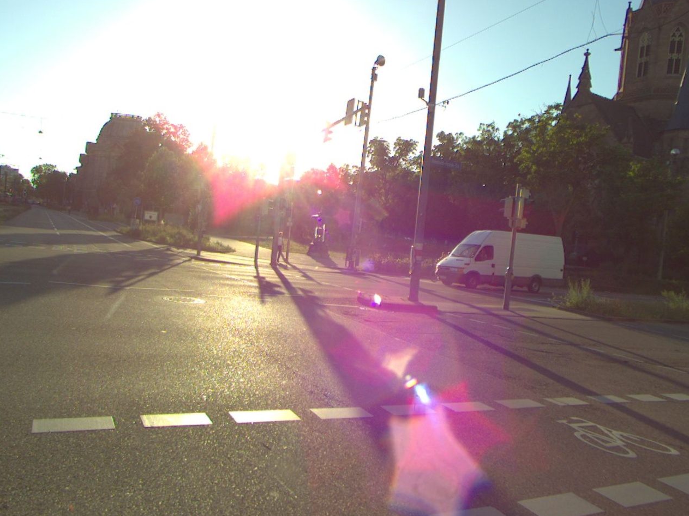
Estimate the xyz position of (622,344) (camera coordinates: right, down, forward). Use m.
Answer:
(5.78, 1.74, 11.35)

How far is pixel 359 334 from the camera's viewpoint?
877 centimetres

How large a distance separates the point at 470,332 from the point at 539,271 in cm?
1749

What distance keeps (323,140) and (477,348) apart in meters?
14.9

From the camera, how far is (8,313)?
277 inches

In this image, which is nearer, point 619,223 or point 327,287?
point 327,287

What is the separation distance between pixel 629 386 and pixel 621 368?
1352 mm

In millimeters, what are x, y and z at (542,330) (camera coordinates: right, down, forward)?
(4394, 1550, 12072)

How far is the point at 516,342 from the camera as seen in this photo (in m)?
10.0

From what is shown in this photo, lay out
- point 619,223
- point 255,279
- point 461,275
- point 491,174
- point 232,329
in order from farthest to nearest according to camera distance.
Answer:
point 491,174, point 619,223, point 461,275, point 255,279, point 232,329

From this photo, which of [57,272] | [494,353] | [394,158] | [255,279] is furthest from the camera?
[394,158]

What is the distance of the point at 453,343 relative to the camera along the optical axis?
8966mm

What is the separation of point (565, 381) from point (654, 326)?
35.8 ft

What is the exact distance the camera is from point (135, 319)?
7.67m

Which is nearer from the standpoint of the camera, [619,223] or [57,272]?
[57,272]

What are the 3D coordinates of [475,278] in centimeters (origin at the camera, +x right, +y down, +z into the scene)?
(597, 88, 2464)

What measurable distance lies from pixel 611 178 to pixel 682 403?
34873 mm

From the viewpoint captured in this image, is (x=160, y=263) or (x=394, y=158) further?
(x=394, y=158)

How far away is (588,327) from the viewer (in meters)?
13.9

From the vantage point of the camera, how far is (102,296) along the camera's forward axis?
30.8 ft

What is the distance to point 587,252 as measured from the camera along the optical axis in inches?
2616

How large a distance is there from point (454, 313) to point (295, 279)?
20.5 feet

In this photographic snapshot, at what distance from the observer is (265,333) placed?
25.7ft
